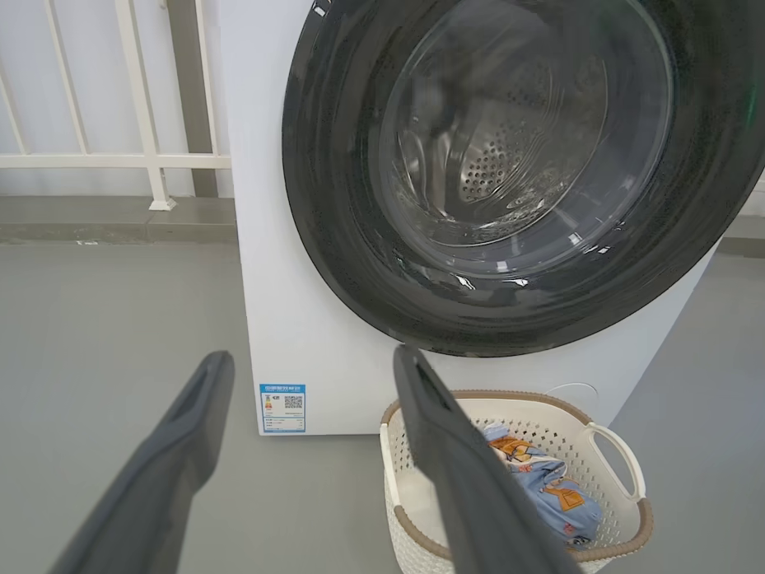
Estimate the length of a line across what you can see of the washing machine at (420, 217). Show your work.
Physical span ≈ 50.9 cm
Edges: (237, 217), (733, 217)
Span in pixels = 733 - 237 = 496 px
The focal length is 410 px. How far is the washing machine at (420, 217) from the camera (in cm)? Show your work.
Distance = focal length × physical span / span in pixels = 410 × 50.9 / 496 = 42.1 cm
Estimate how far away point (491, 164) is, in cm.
45.4
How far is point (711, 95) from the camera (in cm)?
35.2
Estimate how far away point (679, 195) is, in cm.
39.9
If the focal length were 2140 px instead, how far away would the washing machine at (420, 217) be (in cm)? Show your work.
Distance = focal length × physical span / span in pixels = 2140 × 50.9 / 496 = 219.6 cm
